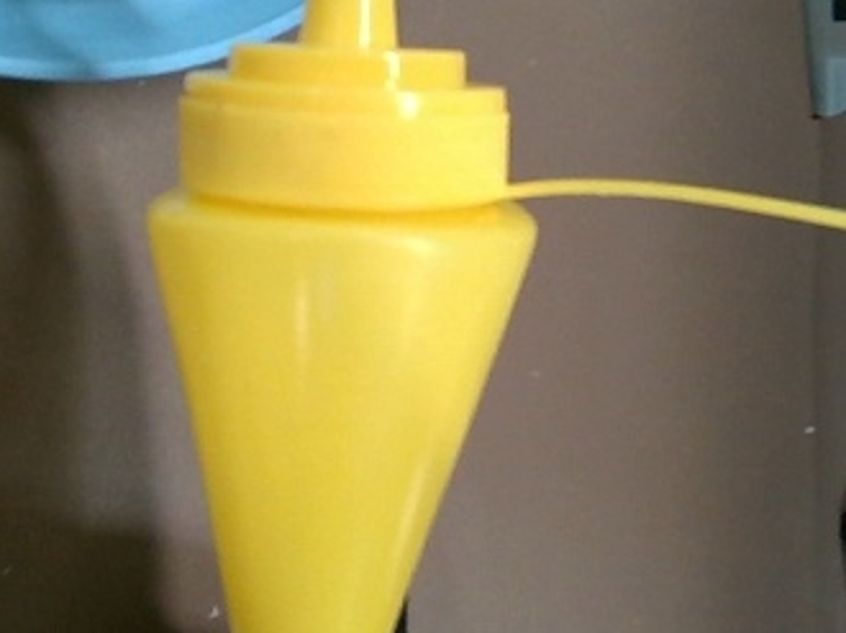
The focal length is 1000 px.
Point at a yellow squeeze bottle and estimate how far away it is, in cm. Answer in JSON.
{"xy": [339, 244], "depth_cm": 9.5}
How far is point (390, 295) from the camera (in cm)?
9.7
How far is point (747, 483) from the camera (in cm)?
38.3
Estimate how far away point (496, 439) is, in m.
0.288
